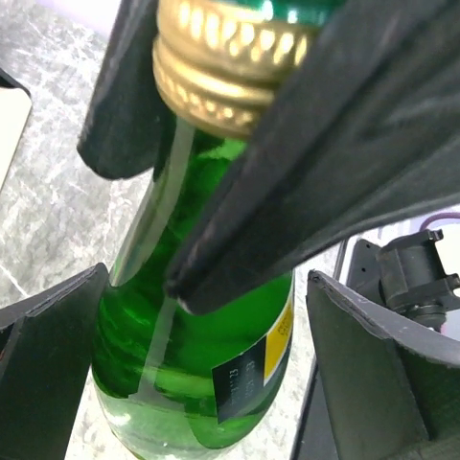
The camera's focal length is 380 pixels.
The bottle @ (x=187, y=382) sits 6.3 centimetres from the gripper's fingertips.
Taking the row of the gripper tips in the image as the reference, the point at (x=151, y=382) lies below it.
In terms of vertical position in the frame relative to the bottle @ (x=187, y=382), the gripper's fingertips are further up.
